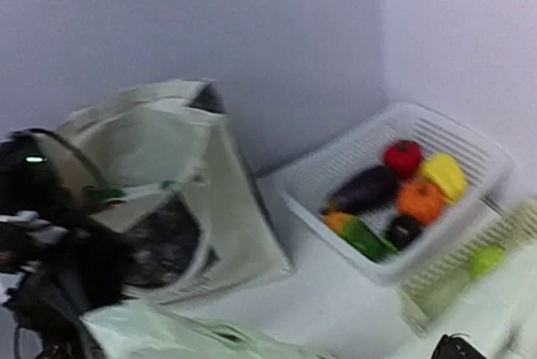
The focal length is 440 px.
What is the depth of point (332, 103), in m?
0.922
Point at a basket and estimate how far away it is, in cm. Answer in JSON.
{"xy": [317, 174], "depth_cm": 78.3}
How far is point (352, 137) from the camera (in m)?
0.801
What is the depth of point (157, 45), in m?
0.699
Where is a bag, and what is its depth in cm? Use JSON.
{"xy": [180, 196], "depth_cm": 57.4}
